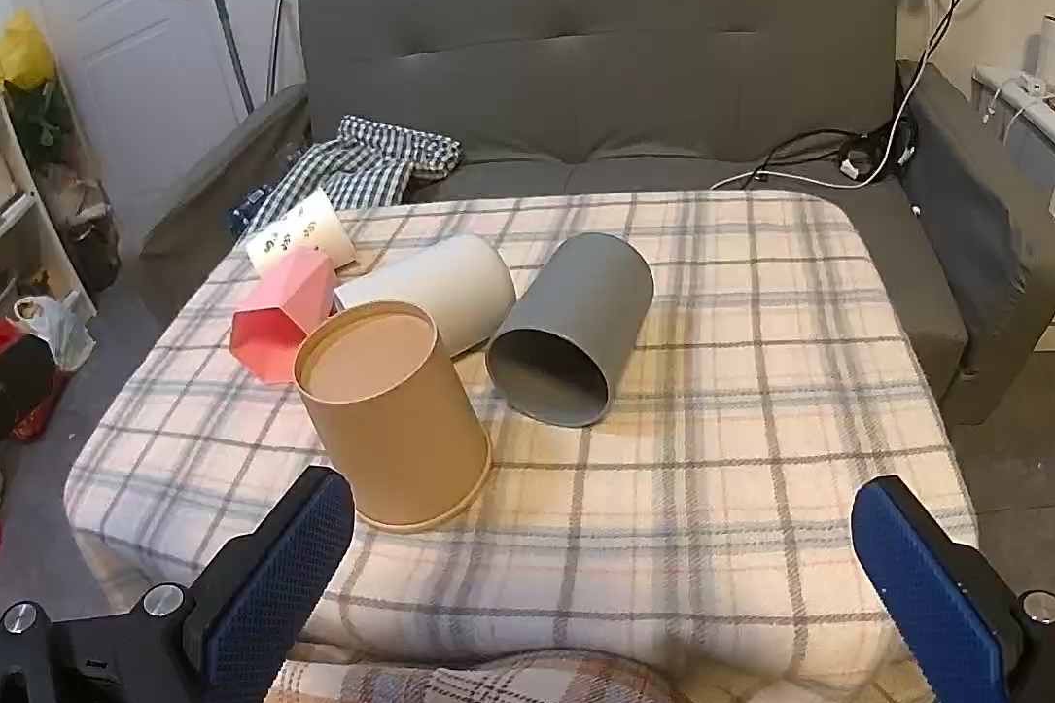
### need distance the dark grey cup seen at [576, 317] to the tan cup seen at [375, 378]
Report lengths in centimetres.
My estimate is 10.5 centimetres.

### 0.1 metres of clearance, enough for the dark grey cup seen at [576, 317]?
Yes.

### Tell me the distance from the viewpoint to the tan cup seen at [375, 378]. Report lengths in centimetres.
25.0 centimetres from the camera.

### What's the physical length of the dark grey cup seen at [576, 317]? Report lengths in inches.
I'd guess 4.5 inches.

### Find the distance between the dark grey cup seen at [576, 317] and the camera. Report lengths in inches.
About 11.9 inches from the camera.

